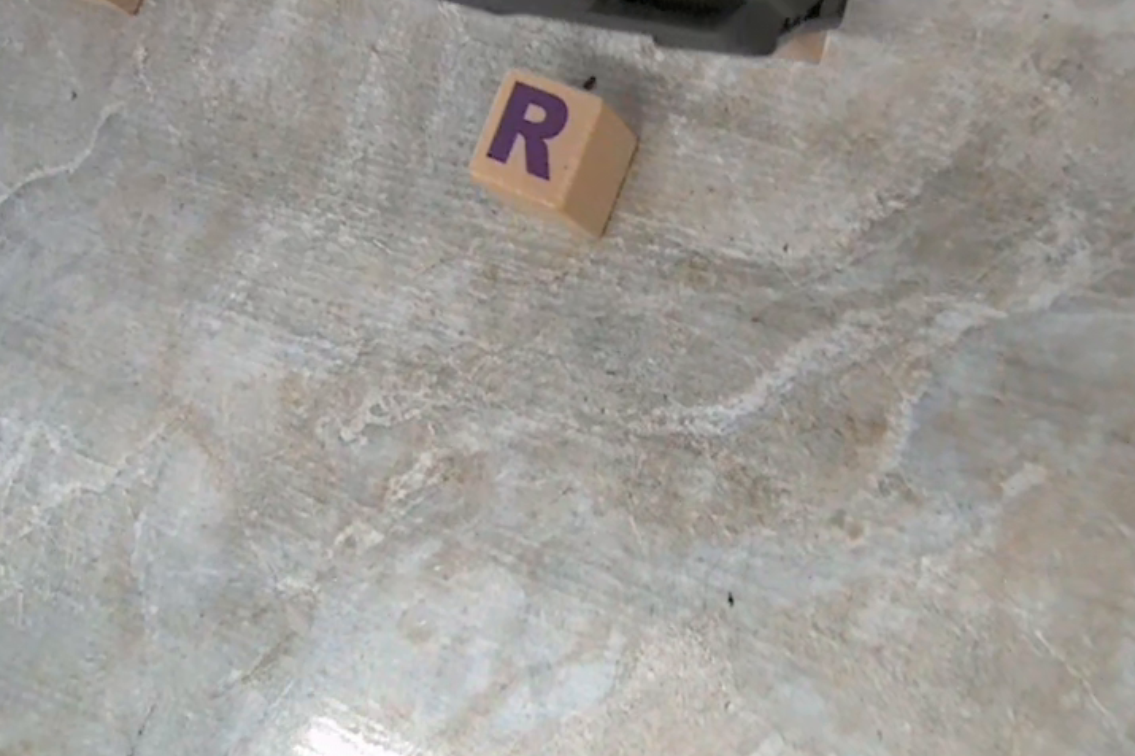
Query: Checking: how far is the wooden block @ (551, 158) from my camera right now?
Result: 26.9 centimetres.
Query: Let's figure out how wide the wooden block @ (551, 158) is.
Result: 3.7 centimetres.
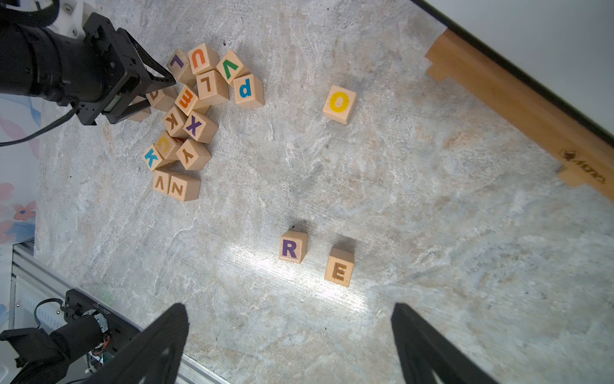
Query: Checking: how far is the light-wood letter block @ (192, 154) from my camera right now?
Result: 30.4 centimetres.
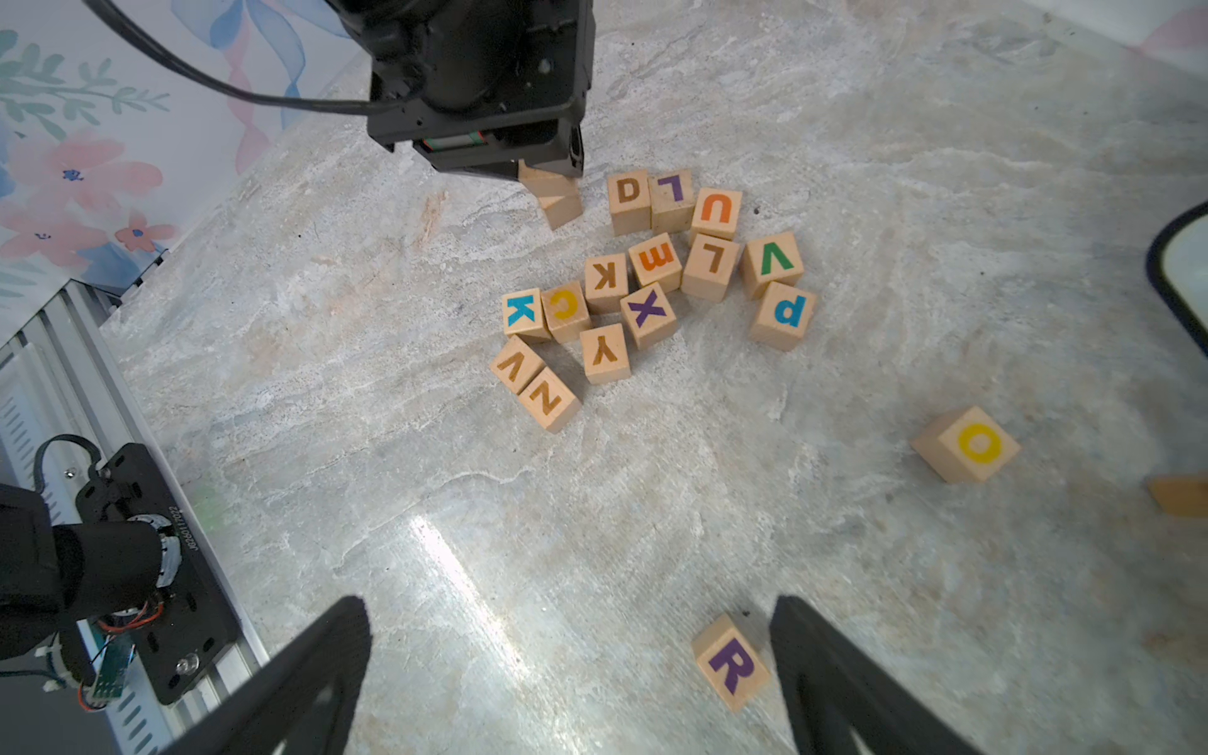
Query: Checking: how far is the light-wood letter block @ (715, 253) from my camera right now?
Result: 28.7 centimetres.
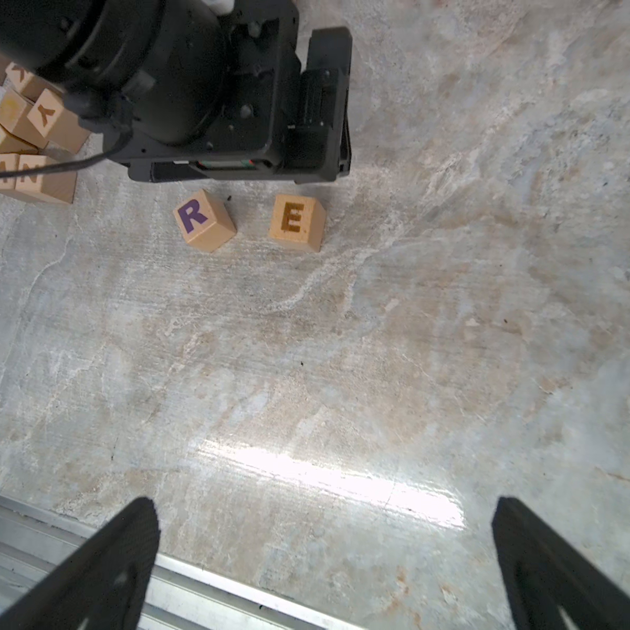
Query: Checking: how far is the light-wood letter block @ (51, 116) from my camera right now?
Result: 30.0 centimetres.
